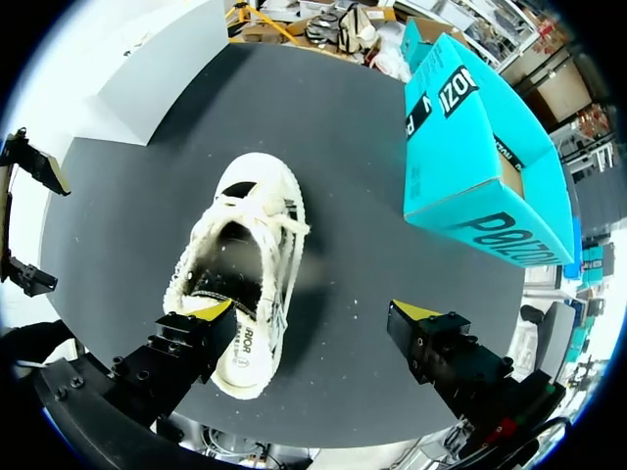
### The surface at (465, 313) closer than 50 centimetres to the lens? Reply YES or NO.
YES.

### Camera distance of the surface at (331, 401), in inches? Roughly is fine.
Maybe 8 inches.

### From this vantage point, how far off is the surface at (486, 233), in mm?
200 millimetres, roughly.

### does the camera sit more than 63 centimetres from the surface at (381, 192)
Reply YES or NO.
NO.

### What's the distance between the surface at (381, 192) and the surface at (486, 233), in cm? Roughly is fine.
I'd say 16 centimetres.

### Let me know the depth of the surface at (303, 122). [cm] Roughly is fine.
The surface at (303, 122) sits about 26 centimetres away.

